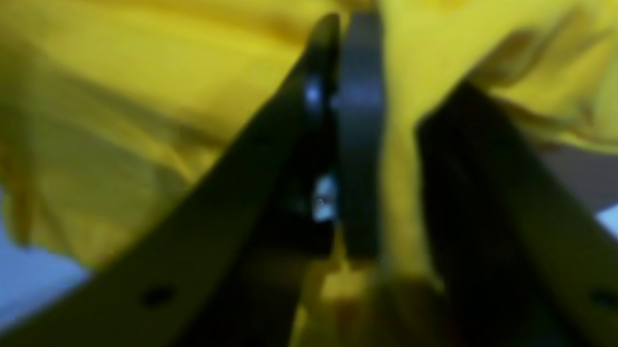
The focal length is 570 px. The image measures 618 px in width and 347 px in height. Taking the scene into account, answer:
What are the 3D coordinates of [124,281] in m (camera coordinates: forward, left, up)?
(0.064, 0.019, -0.011)

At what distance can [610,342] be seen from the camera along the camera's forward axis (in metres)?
0.051

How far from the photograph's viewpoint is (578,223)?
0.217 ft

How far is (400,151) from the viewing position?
3.64 inches

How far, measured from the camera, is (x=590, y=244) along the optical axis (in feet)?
0.207

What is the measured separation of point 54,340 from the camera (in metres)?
0.057

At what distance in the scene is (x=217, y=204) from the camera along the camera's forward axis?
0.244 ft

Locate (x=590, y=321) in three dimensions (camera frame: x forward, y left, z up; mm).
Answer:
(54, -27, -14)

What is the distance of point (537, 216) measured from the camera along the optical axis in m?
0.067

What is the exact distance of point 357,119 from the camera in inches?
3.52

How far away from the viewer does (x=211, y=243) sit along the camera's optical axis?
6.8 cm
